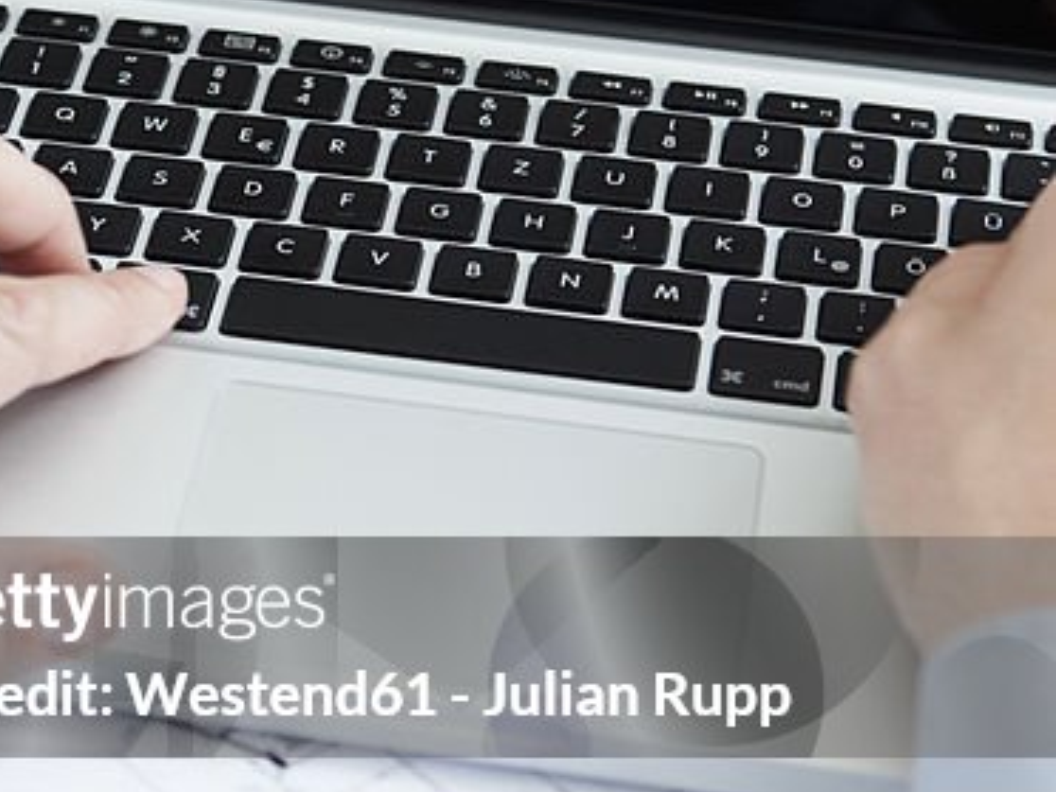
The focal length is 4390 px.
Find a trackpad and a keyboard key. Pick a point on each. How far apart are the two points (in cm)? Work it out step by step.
Trackpad: pixel (452, 475), depth ~ 82.1 cm
Keyboard key: pixel (461, 333), depth ~ 84.8 cm
Gap across the image ~ 2.5 cm
Depth gap = 84.8 - 82.1 = 2.7 cm
Total distance = sqrt(gap across the image**2 + depth gap**2) = sqrt(2.5**2 + 2.7**2) = 3.7 cm
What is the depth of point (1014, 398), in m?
0.788
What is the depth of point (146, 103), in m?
0.904
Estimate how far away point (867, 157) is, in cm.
88.3
